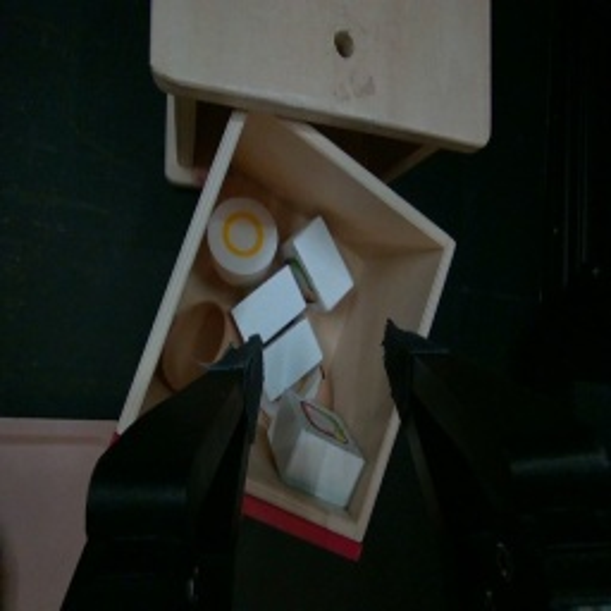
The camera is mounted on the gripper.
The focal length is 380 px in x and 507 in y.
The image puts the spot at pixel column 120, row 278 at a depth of 0.22 metres.
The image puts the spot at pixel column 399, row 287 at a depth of 0.21 metres.
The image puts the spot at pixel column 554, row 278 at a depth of 0.30 metres.
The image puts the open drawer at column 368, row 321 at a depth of 0.22 metres.
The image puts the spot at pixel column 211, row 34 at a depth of 0.14 metres.
